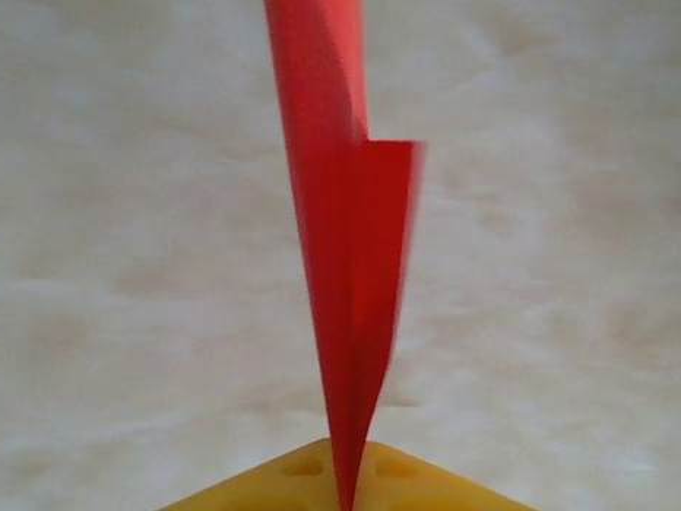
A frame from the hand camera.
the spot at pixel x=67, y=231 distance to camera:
239 millimetres.
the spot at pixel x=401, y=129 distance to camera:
283 millimetres.
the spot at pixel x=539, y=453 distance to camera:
293 millimetres.
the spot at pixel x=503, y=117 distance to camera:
300 millimetres.
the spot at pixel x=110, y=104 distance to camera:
247 millimetres.
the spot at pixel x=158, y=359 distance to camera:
246 millimetres.
